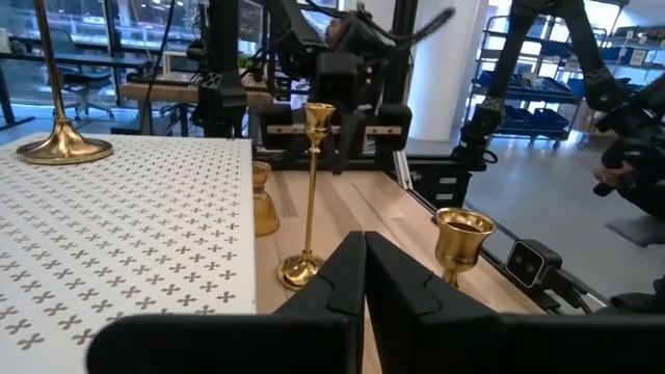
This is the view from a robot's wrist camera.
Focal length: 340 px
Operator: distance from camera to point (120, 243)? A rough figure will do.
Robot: Somewhere near 19 centimetres.
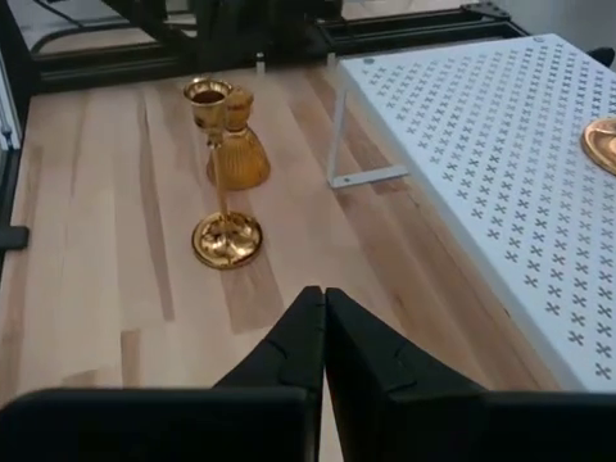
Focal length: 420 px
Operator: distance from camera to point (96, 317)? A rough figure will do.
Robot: Somewhere near 33 centimetres.
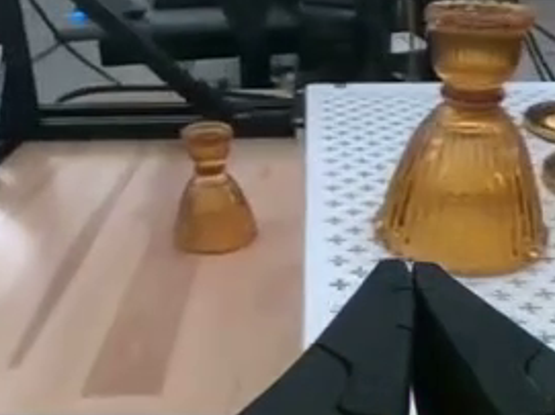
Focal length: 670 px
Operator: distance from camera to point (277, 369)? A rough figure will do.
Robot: Somewhere near 40 centimetres.
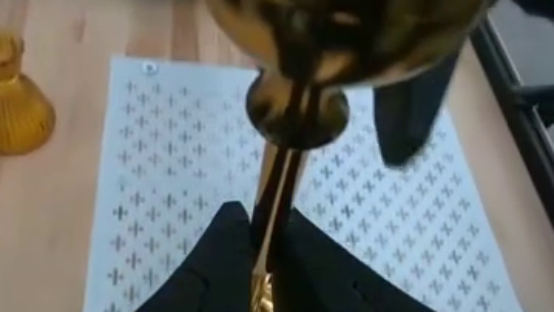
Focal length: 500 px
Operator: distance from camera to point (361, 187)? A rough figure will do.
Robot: Somewhere near 29 centimetres.
